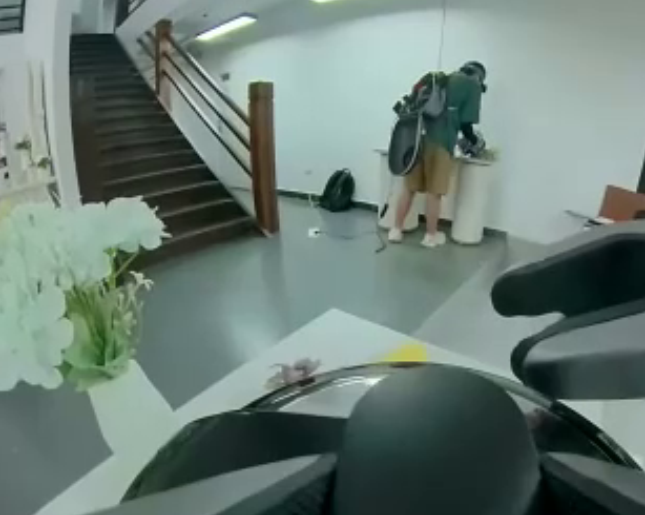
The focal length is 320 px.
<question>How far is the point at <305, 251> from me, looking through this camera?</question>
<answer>approximately 2.583 meters</answer>
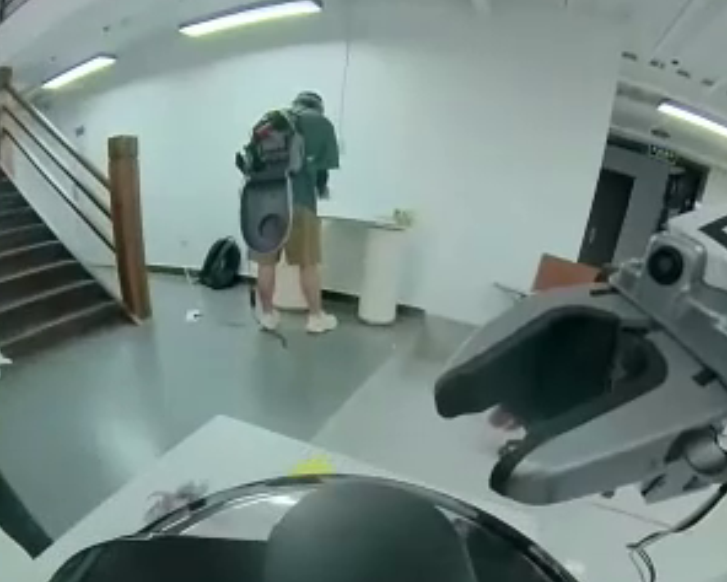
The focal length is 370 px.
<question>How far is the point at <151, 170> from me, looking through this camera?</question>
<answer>approximately 3.858 meters</answer>
